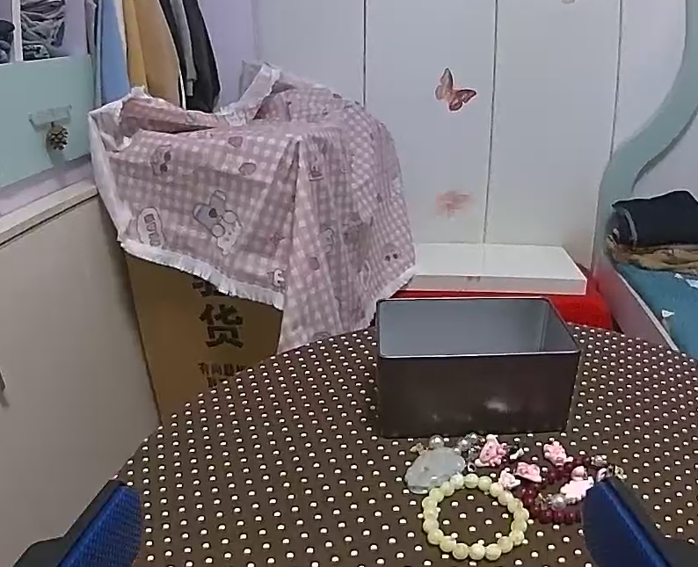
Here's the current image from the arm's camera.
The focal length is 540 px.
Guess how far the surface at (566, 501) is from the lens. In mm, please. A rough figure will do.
305
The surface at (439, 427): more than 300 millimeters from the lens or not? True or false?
True
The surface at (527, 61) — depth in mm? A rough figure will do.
1548
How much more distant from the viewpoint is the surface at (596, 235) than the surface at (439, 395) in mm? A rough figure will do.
1329
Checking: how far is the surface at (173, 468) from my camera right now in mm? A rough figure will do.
357
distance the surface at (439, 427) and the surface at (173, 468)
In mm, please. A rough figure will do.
194
